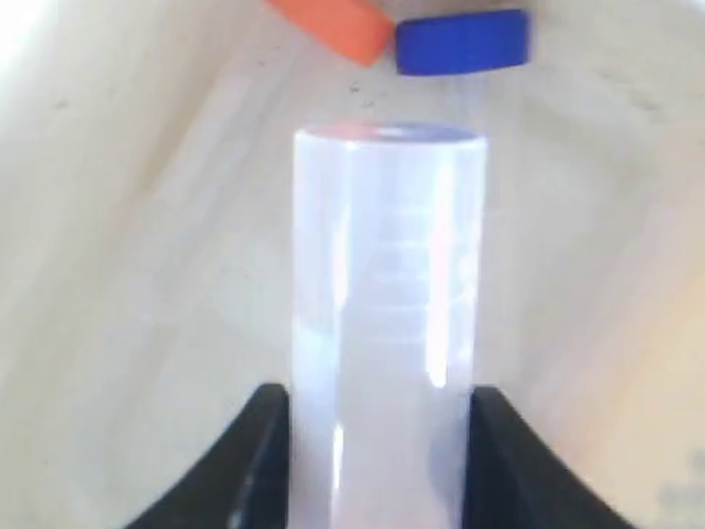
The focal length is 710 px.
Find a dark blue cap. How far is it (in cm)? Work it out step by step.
Position in the image: (464, 42)
Endpoints: (394, 50), (530, 37)
Size in the image = sqrt((530 - 394)^2 + (50 - 37)^2) = 137 px
Physical size: about 3.4 cm
Distance = focal length * physical size / size in the image = 710 * 3.4 / 137 = 17.6 cm
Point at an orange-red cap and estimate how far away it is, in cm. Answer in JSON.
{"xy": [326, 3], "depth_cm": 16.7}
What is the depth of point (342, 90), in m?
0.201
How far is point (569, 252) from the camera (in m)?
0.220
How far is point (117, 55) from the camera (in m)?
0.196
